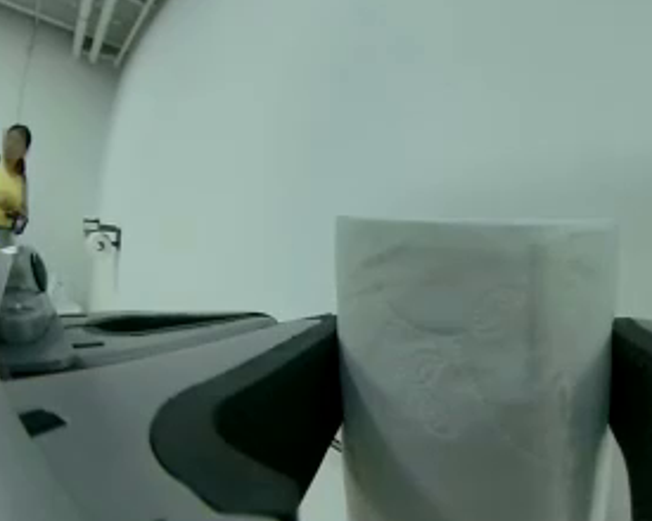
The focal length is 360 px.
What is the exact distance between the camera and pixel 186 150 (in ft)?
3.009

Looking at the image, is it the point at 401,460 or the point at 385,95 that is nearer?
the point at 401,460

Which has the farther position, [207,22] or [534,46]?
[207,22]

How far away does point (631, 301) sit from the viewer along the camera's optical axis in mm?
175

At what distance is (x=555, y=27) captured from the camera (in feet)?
0.635

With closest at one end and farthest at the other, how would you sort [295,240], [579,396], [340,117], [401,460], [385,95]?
[579,396]
[401,460]
[385,95]
[340,117]
[295,240]

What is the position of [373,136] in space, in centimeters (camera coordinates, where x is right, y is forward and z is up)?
(4.5, 36.5, 12.9)

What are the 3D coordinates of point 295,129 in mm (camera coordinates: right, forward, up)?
(-50, 499, 180)

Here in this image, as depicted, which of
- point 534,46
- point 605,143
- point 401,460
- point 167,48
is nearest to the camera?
point 401,460

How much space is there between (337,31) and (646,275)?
1.521ft

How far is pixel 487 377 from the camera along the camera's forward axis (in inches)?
3.37

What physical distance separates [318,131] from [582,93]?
32.9cm

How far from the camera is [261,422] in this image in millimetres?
91

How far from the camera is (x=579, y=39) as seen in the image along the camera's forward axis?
0.590 feet

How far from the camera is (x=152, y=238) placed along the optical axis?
110.9 centimetres

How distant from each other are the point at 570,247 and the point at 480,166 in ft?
0.684

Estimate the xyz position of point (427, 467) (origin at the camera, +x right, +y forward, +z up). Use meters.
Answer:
(0.025, 0.101, -0.061)

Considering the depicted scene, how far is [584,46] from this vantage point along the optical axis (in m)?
0.178

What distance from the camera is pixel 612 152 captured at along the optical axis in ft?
0.571

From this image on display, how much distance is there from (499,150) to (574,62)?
0.303 ft

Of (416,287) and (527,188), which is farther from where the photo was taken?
(527,188)

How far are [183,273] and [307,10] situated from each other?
0.614 m

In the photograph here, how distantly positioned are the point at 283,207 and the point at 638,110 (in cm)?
44.1
